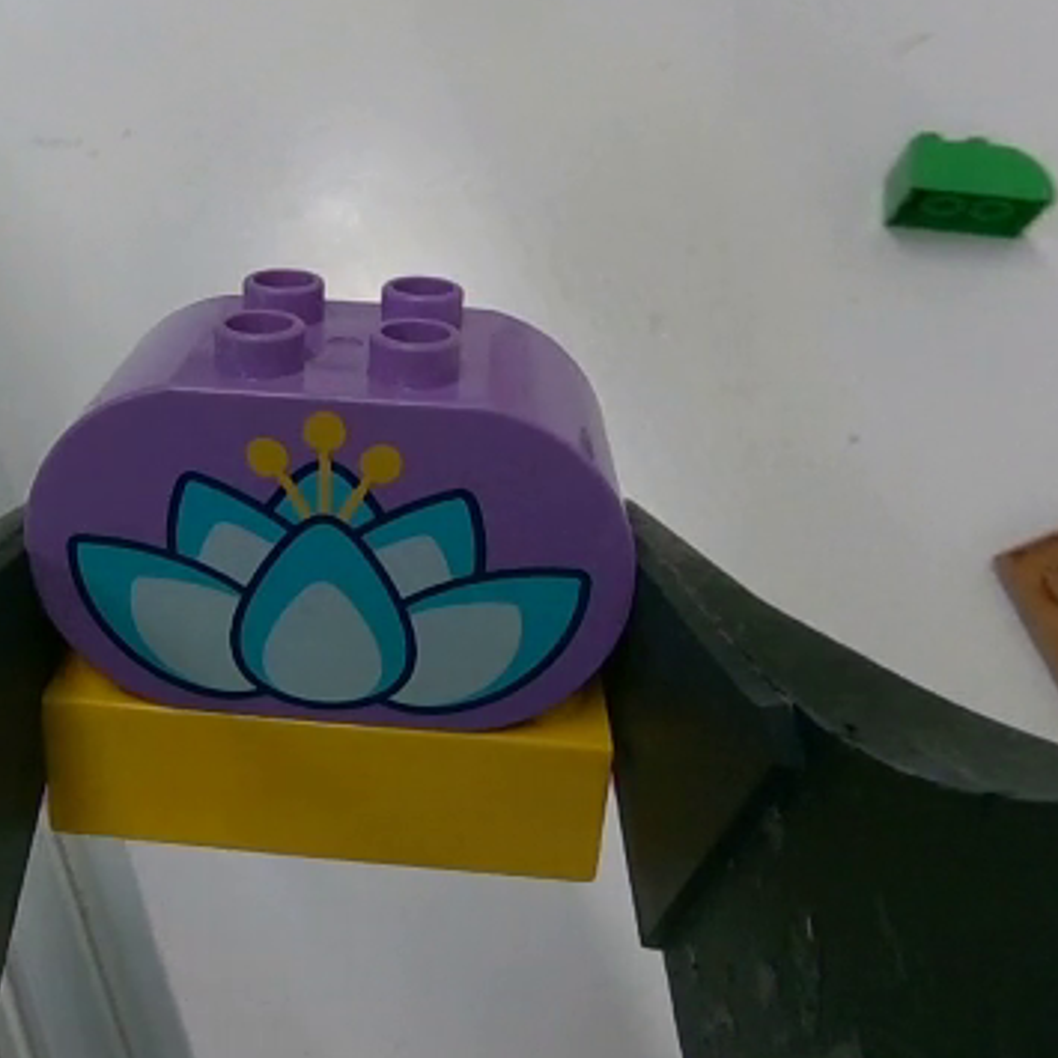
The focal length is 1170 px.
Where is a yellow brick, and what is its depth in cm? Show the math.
Position in the image: (508, 800)
Opposite edges: (49, 755), (605, 783)
Apparent span = √((605 - 49)² + (783 - 755)²) = 557 px
Actual span ≈ 6.1 cm
Depth = focal length × actual span / apparent span = 1170 × 6.1 / 557 = 12.8 cm
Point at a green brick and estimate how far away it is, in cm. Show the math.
Position in the image: (952, 186)
Opposite edges: (966, 231), (975, 139)
Apparent span = √((975 - 966)² + (231 - 139)²) = 92 px
Actual span ≈ 3.4 cm
Depth = focal length × actual span / apparent span = 1170 × 3.4 / 92 = 43.2 cm
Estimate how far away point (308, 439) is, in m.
0.11
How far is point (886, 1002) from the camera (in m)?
0.06
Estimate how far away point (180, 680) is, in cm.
12.4
